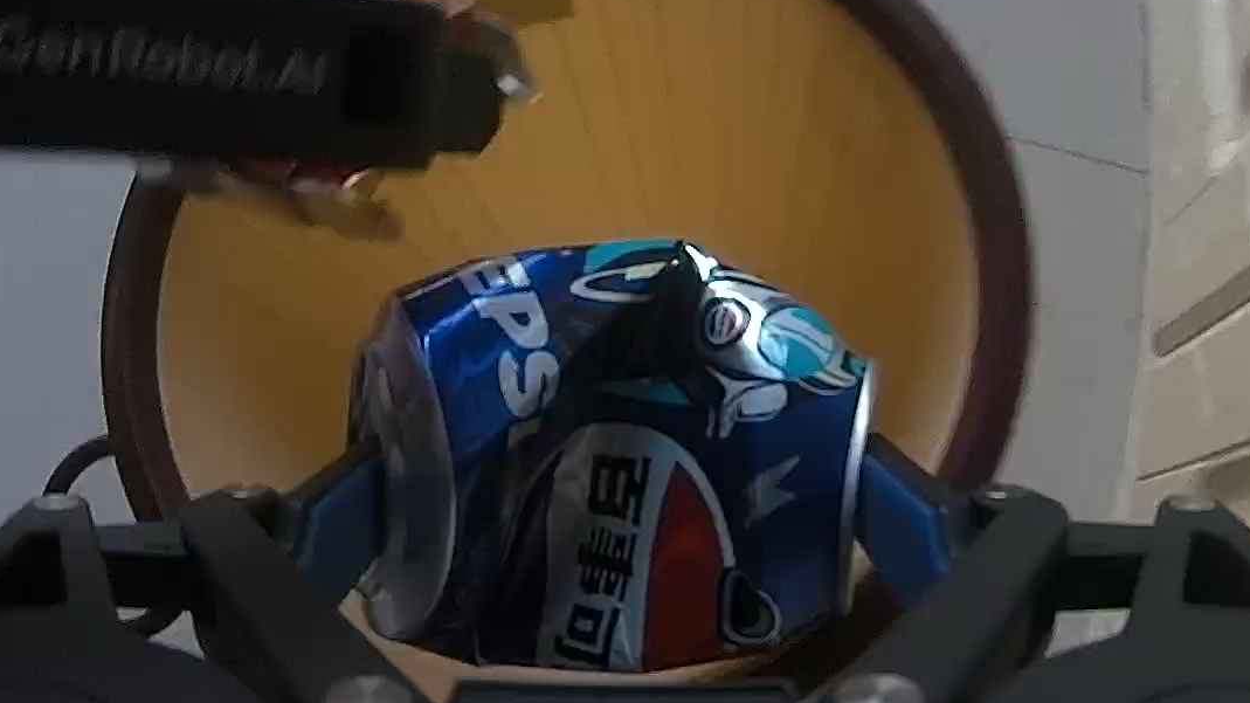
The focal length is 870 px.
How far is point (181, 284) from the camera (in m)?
0.240
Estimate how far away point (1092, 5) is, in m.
0.510
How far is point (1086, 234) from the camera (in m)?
0.446
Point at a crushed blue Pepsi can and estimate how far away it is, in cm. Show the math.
Pixel: (621, 438)
Edge pixels: (384, 456), (861, 456)
Apparent span = 861 - 384 = 477 px
Actual span ~ 6.9 cm
Depth = focal length * actual span / apparent span = 870 * 6.9 / 477 = 12.6 cm
